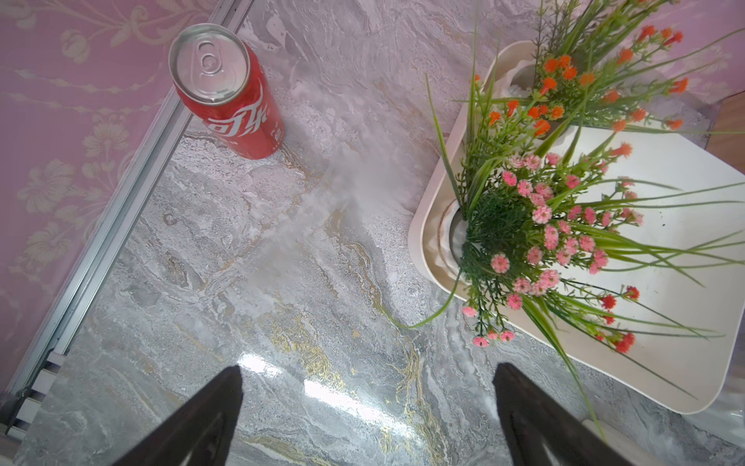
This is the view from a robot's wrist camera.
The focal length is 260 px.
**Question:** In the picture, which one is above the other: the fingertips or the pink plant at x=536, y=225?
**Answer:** The pink plant at x=536, y=225.

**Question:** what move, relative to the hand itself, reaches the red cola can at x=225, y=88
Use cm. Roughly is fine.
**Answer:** 10 cm left; 9 cm up; 15 cm forward.

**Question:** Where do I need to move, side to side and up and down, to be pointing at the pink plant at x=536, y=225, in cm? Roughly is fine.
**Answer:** 11 cm right; 1 cm up.

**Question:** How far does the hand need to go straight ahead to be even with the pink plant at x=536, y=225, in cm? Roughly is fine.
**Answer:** 9 cm.

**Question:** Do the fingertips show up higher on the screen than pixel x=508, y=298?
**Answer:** No.

